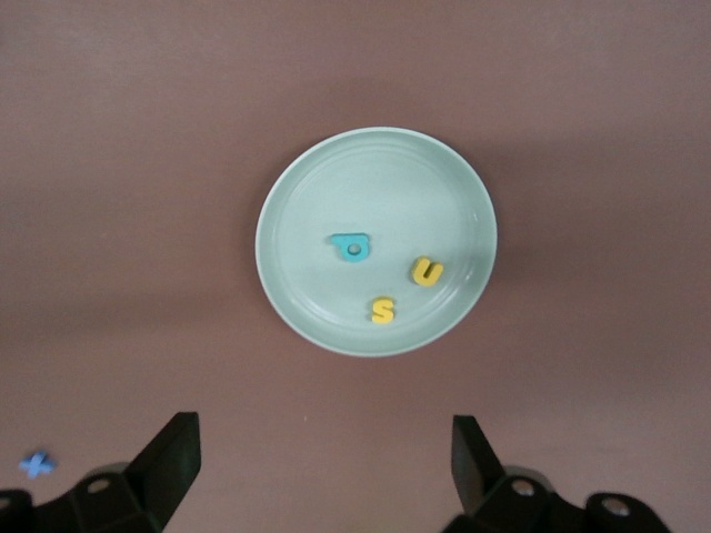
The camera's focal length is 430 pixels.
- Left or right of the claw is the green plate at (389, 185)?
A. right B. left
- A
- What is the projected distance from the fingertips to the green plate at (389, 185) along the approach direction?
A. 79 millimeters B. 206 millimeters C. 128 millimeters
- B
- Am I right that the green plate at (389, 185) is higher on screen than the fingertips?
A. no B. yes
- B
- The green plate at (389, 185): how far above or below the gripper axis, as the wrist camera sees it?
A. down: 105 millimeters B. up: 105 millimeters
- B
